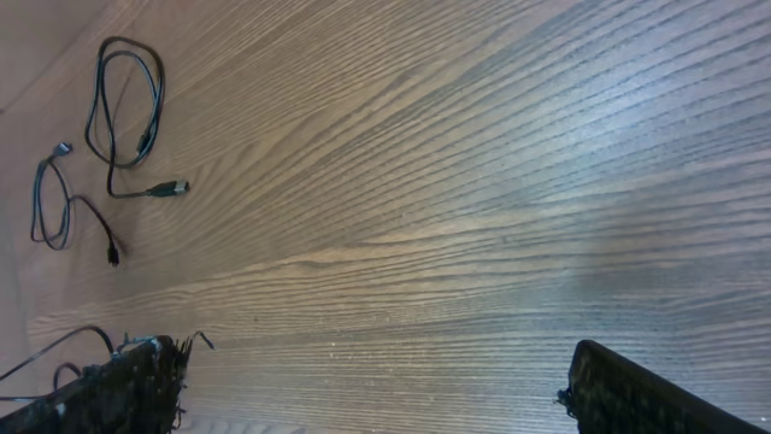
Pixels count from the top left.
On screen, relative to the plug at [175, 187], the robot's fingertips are lower.
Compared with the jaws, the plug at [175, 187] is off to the left.
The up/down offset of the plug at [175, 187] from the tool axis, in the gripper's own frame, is 0.085 meters down.
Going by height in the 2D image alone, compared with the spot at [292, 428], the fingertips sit higher.
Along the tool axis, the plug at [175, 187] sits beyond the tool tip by 0.344 meters.
